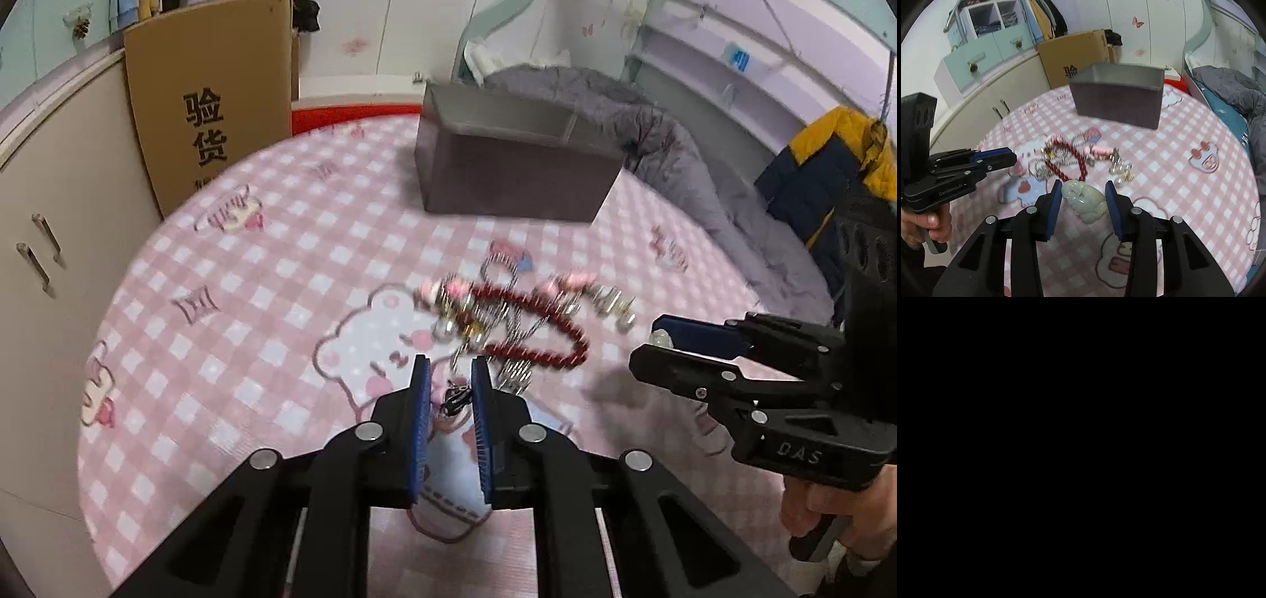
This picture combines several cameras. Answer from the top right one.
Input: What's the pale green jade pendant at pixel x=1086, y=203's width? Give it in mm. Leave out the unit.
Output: 28
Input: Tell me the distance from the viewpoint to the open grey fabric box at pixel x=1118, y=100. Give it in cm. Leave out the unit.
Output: 18.5
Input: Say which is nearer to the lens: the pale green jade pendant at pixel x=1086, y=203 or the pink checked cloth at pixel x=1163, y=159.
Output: pale green jade pendant
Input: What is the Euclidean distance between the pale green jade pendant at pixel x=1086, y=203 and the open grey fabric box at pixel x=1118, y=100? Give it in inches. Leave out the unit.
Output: 5.6
